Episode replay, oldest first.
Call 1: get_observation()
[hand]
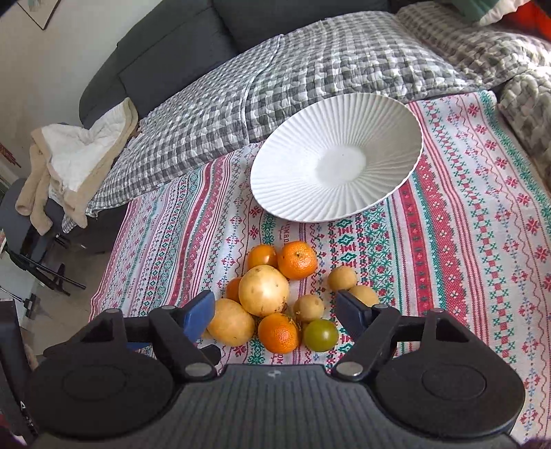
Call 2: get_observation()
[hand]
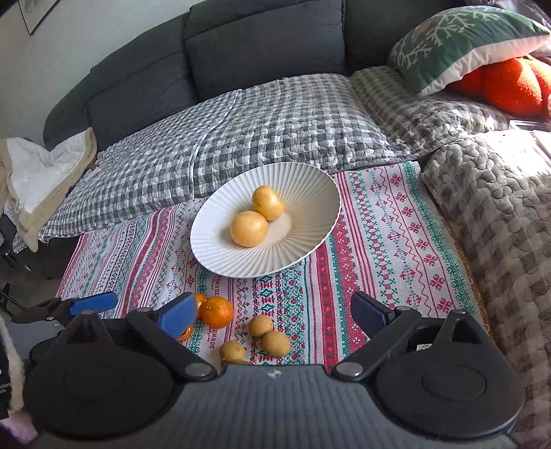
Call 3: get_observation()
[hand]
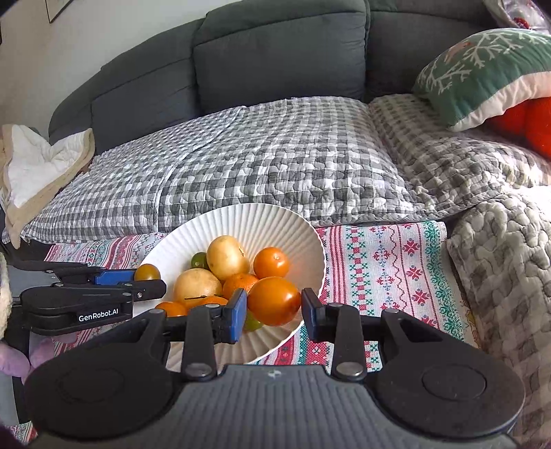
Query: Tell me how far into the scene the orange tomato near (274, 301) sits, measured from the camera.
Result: Depth: 134 mm.
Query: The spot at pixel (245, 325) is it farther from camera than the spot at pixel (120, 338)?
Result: Yes.
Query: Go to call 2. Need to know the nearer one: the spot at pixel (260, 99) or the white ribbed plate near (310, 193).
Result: Pretty sure it's the white ribbed plate near (310, 193).
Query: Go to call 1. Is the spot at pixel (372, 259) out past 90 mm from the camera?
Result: Yes.
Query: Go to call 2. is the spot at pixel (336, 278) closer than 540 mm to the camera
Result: Yes.
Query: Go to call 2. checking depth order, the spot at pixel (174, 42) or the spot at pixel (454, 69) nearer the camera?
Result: It's the spot at pixel (454, 69).
